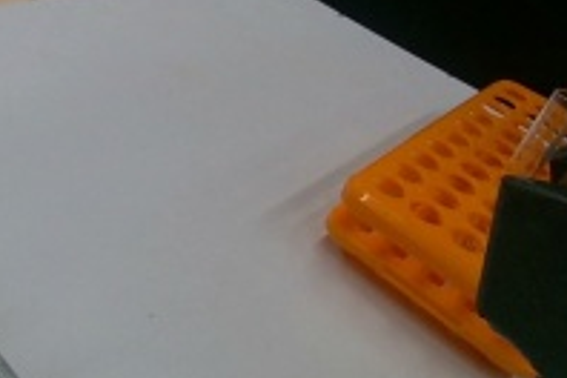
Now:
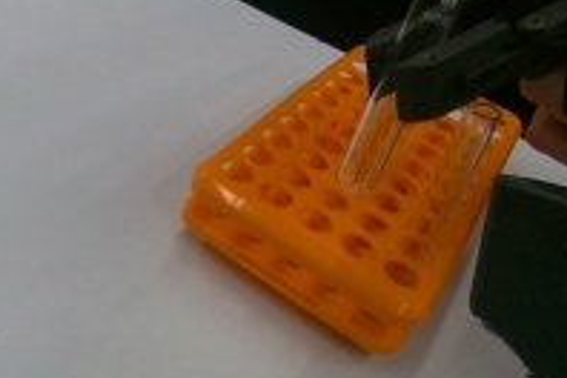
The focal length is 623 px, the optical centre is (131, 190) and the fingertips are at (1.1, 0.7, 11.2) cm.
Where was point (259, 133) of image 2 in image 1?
[406, 152]
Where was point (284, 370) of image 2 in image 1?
out of view
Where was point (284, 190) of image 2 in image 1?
[434, 208]
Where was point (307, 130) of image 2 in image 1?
[453, 155]
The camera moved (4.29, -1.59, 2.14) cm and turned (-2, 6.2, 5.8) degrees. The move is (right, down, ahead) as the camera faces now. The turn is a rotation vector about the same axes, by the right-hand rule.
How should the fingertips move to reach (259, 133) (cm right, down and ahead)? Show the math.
Match in image 1: (406, 152)
Lens distortion: small
Without the rotation = (406, 152) rotated by (2, -6.2, -5.8) degrees = (324, 109)
Parallax in x = 324 − 259 = 65 px
Pixels from centre = 324 − 131 = 193 px
Depth = (focal length × move right − pixels from centre × move ahead) ÷ parallax = (623 × 4.29 − 193 × 2.14) ÷ 65 = (2672.67 − 413.02) ÷ 65 = 2259.65 ÷ 65 = 34.8 cm
Right of the camera = (x − centre x) × depth ÷ focal length = (259 − 131) × 34.8 ÷ 623 = 7.1 cm
Down from the camera = (y − centre y) × depth ÷ focal length = (133 − 190) × 34.8 ÷ 623 = -3.2 cm
Offset = (right, down, depth) − fingertips = (7.1, -3.2, 34.8) − (1.1, 0.7, 11.2) = (6.0, -3.9, 23.6) cm
Would closing now pinch that exact spot? no
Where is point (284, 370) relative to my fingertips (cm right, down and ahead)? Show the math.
Match in image 1: out of view, so can't triangulate
Estimated depth ≈ 28.4 cm
Right of the camera ≈ 7.1 cm
Down from the camera ≈ 8.3 cm
Offset = (right, down, depth) − fingertips = (7.1, 8.3, 28.4) − (1.1, 0.7, 11.2) = (6.0, 7.6, 17.2) cm
Would closing now pinch that exact spot? no
